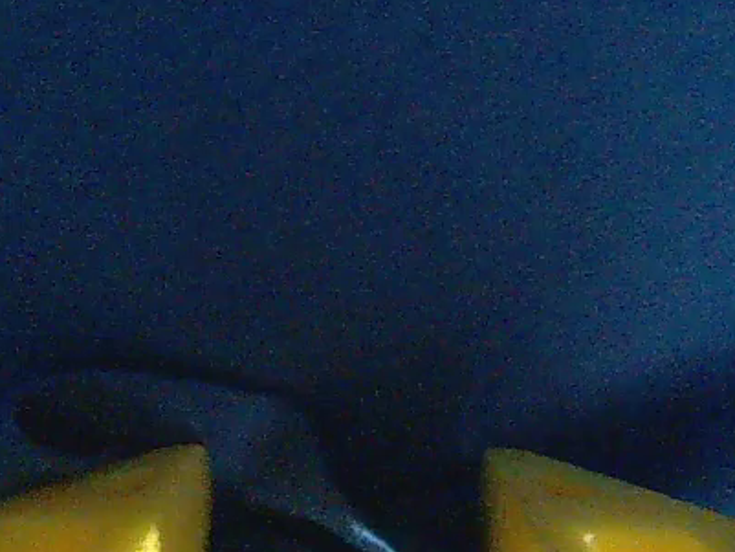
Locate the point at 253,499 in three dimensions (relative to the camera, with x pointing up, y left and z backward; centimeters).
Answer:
(-2.8, 1.4, -9.0)

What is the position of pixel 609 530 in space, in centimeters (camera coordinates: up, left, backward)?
(-2.5, -2.4, -7.3)

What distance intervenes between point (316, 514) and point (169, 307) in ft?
0.108

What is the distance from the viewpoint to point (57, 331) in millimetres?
81

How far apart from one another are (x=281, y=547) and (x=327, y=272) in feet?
0.127

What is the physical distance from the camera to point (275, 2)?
68 millimetres

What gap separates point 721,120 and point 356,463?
2.42 inches

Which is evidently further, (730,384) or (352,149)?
(730,384)

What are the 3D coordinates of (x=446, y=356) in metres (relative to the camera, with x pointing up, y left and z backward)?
(-0.010, -0.010, -0.091)

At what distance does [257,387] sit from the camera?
8.9cm

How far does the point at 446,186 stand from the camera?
0.266 feet

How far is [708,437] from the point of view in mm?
101

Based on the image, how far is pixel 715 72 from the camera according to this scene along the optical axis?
8.0cm

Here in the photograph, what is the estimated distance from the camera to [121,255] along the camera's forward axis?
0.079m

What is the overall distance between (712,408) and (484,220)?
4.3 centimetres

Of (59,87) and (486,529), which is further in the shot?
(486,529)

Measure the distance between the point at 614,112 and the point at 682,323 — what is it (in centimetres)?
3.1

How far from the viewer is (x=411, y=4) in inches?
2.76

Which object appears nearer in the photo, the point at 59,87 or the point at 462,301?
the point at 59,87

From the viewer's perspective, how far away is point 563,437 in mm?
99

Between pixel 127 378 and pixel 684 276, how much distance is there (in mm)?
69
